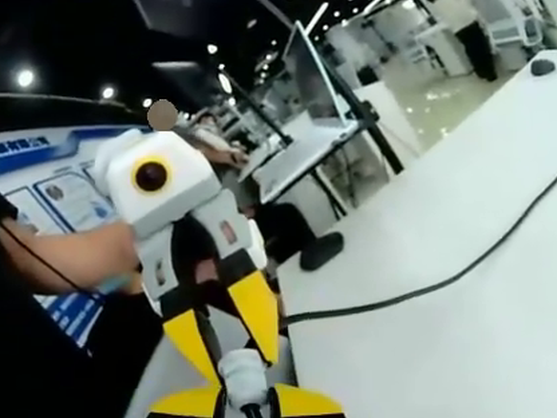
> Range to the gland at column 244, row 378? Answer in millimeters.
103 millimeters
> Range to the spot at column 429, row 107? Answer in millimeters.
2999 millimeters
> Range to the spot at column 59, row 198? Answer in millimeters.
1577 millimeters
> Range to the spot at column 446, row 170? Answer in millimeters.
488 millimeters
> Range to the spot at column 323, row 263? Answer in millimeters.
520 millimeters
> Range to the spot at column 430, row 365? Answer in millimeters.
226 millimeters
